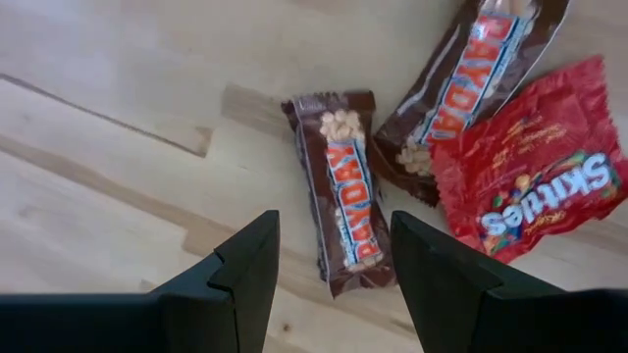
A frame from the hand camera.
### how far from the red packet at (x=535, y=191) are the gripper tips right now
9.3 cm

